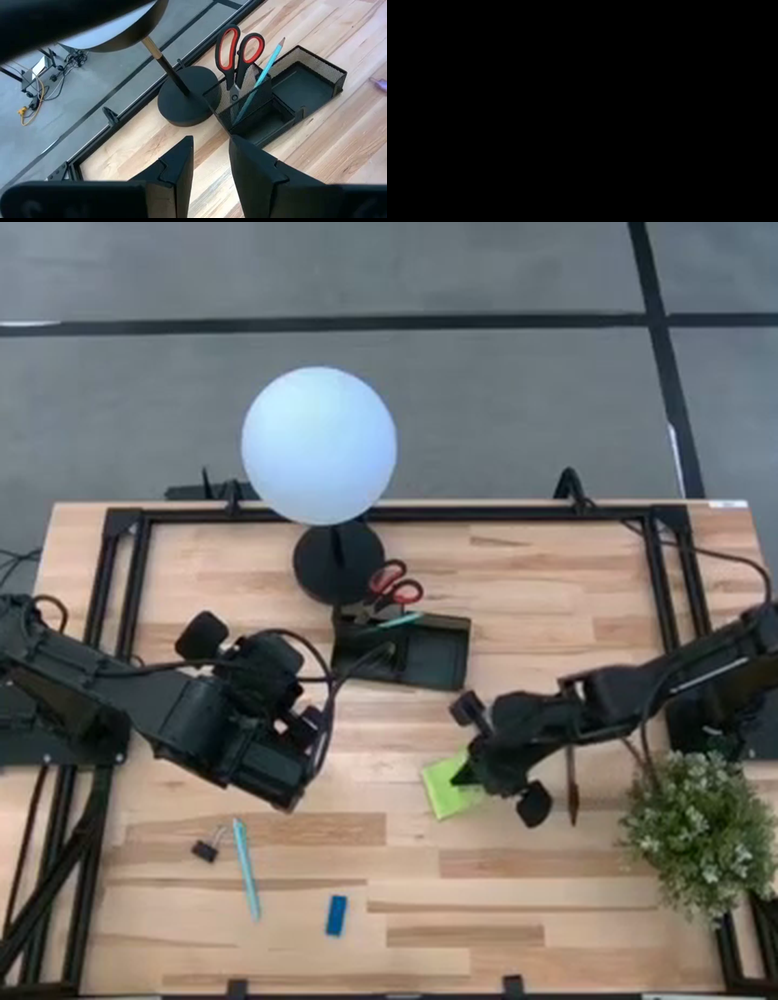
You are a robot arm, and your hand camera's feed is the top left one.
> What is the true 3D distance from pixel column 284, row 110 to the light-blue pen near column 260, row 79 in inches?
Roughly 3.2 inches
> What is the true 3D distance from pixel column 241, row 107 to pixel column 369, row 61 in inches?
Roughly 10.2 inches
> What is the true 3D distance from pixel column 126, row 60 to pixel column 140, row 85 in inches?
Roughly 20.1 inches
> What is the true 3D distance from pixel column 78, row 106 to pixel column 181, row 200 in inches?
Roughly 98.6 inches
